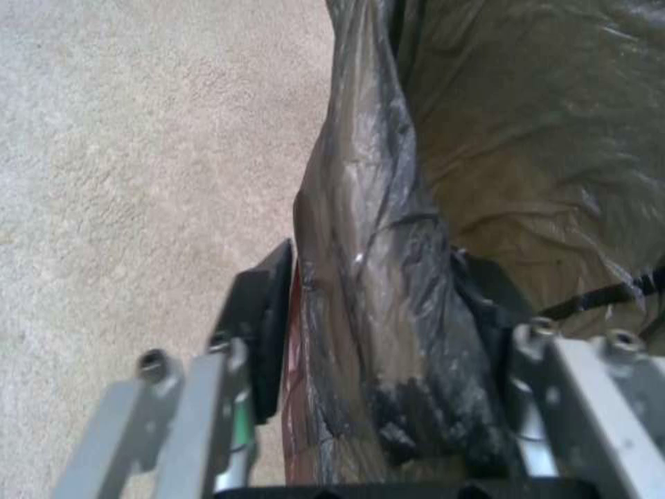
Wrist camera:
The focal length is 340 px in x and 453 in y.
Q: Quick one: point (289,157) or point (172,296), which is farther out from the camera? Tell me briefly.
A: Point (289,157) is the farther one.
Q: What depth does the camera see point (116,184) at? Roughly is fine. Tell me briefly.
A: It's about 305 mm away.
Q: Point (23,443) or point (321,58), which one's closer? Tell me briefly.
A: I'd say point (23,443).
